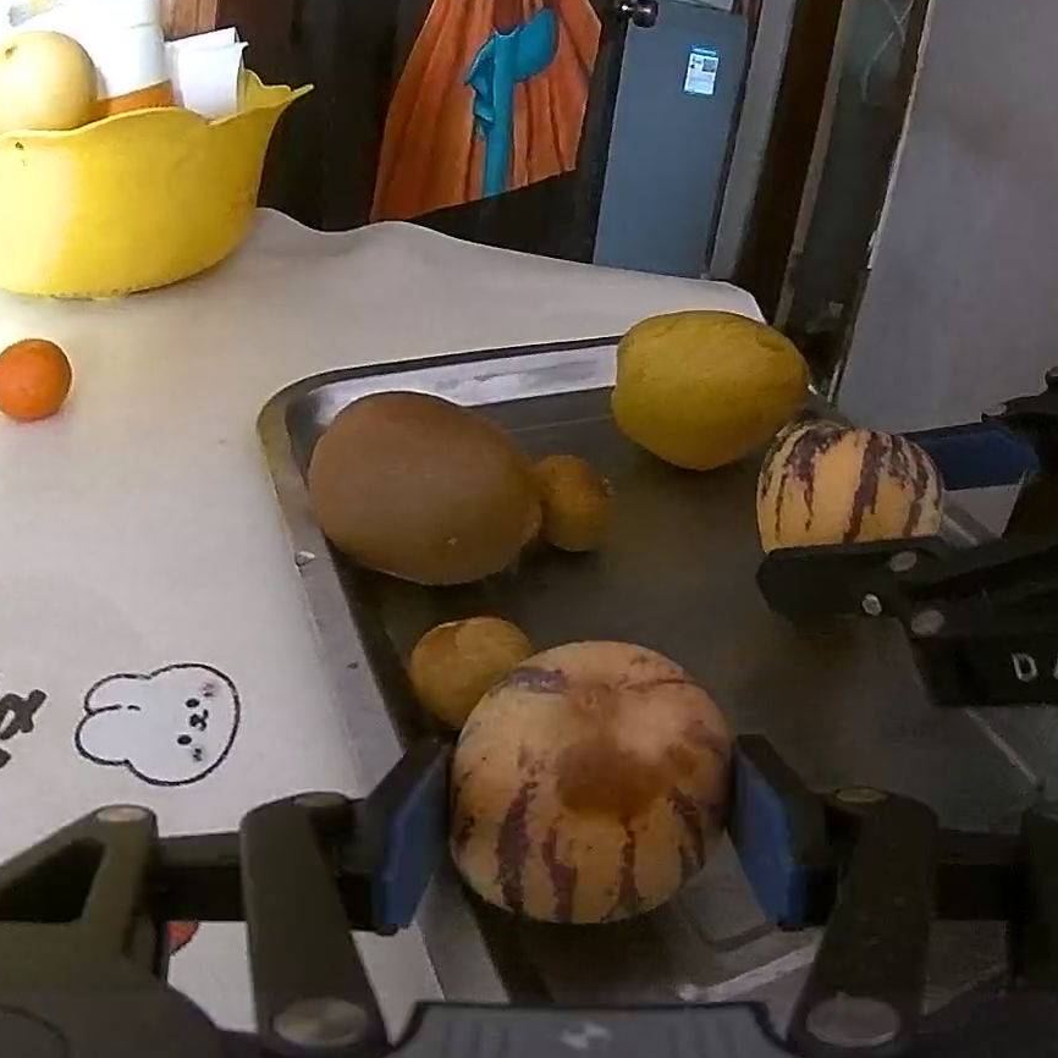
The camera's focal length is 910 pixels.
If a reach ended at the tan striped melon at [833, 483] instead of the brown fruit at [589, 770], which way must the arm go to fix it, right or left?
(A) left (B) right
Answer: A
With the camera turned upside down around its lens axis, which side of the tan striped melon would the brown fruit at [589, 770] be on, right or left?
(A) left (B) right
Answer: B
